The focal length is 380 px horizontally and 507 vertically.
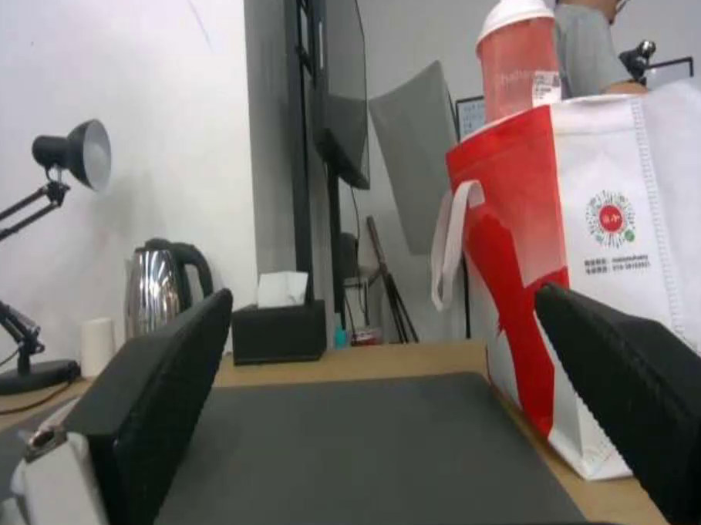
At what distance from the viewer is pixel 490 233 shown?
43.8cm

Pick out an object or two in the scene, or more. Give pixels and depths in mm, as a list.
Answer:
- bag (614, 234): 365 mm

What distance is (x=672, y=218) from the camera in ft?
1.19

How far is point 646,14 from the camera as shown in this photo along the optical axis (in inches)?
100.02

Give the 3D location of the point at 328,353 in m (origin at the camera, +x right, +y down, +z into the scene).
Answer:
(-0.051, 0.166, 0.911)

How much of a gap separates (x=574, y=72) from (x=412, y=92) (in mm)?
797

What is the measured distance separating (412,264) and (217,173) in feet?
8.10

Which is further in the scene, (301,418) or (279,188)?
(279,188)

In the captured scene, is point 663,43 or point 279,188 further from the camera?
point 663,43

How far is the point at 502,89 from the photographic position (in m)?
0.43

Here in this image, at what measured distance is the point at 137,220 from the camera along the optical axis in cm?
102.2

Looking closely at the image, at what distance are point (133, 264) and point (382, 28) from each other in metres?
2.67

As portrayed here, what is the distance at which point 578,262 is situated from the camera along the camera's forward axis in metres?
0.37

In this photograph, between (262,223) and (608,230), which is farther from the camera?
(262,223)

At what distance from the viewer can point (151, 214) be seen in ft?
3.33

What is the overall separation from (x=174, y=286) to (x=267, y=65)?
0.54 metres

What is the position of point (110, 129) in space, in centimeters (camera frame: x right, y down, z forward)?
(-65.4, -27.3, 102.6)

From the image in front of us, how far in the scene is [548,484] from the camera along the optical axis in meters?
0.36
